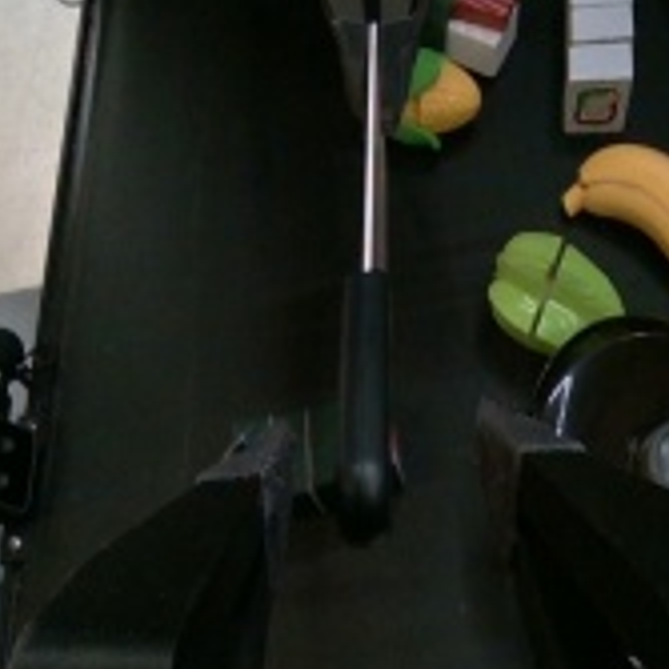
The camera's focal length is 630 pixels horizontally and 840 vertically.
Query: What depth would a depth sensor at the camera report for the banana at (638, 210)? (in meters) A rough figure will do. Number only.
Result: 0.31
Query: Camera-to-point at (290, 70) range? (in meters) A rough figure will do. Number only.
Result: 0.42
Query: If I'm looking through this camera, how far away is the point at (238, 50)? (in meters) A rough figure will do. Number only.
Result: 0.44
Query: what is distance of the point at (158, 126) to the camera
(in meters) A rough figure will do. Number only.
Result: 0.43
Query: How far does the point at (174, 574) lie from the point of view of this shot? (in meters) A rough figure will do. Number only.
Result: 0.09
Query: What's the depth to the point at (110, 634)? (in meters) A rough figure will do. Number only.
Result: 0.08
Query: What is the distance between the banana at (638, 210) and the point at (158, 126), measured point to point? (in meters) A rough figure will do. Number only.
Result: 0.30
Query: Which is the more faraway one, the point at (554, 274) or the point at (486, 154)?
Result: point at (486, 154)
